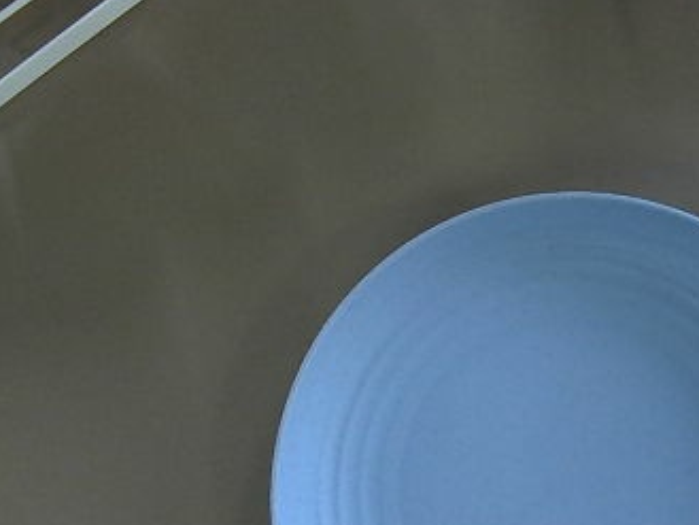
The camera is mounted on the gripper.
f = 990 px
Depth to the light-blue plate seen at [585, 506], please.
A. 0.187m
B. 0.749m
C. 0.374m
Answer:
C
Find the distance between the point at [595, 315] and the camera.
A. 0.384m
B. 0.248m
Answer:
A
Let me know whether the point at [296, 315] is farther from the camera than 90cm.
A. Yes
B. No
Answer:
B
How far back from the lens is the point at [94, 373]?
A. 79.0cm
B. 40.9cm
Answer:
B
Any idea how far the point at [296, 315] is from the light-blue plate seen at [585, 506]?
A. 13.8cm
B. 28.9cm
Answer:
A
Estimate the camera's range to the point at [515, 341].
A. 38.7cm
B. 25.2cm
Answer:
A
